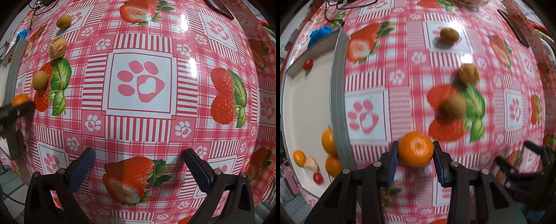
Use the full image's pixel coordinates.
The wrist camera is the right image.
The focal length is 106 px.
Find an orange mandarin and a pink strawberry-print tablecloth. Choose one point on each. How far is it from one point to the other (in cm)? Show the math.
Orange mandarin: at (415, 149), depth ≈ 10.0 cm
Pink strawberry-print tablecloth: at (400, 96), depth ≈ 12.3 cm
Offset across the image ≈ 5.8 cm
Depth offset = 12.3 − 10.0 = 2.3 cm
Straight-line distance = √(offset across the image² + depth offset²) = √(5.8² + 2.3²) = 6.2 cm
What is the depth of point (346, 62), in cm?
11.6
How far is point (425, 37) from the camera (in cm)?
12.2
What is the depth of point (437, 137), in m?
0.125
